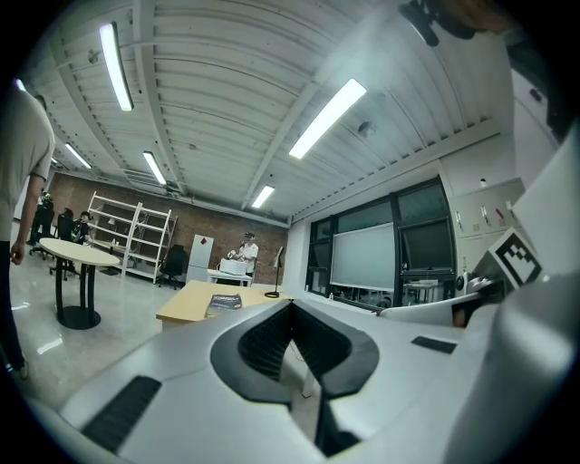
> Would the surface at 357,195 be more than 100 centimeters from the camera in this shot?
yes
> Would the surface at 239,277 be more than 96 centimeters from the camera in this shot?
yes
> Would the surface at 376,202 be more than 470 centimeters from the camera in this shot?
no
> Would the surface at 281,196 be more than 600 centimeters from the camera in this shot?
no
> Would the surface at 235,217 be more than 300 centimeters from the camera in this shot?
yes
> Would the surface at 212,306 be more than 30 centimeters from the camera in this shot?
yes
